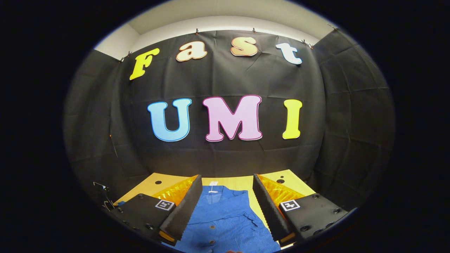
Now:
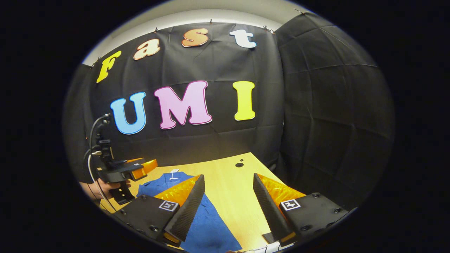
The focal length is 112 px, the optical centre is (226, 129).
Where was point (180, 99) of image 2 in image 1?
[232, 112]
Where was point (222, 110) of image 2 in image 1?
[271, 127]
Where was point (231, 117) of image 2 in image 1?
[279, 135]
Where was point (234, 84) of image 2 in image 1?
[285, 102]
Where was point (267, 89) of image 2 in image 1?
[311, 108]
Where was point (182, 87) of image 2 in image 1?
[235, 100]
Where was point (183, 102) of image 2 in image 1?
[235, 115]
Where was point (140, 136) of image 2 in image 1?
[179, 144]
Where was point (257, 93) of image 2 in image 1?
[303, 112]
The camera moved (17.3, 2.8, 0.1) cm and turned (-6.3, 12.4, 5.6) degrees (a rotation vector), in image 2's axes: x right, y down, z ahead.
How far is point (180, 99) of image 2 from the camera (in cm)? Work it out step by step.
Same point in image 1: (232, 112)
Lens distortion: too large to triangulate
Depth by eye ≈ 67.2 cm
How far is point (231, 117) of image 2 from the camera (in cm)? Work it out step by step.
Same point in image 1: (279, 135)
Lens distortion: too large to triangulate
Depth by eye ≈ 78.8 cm
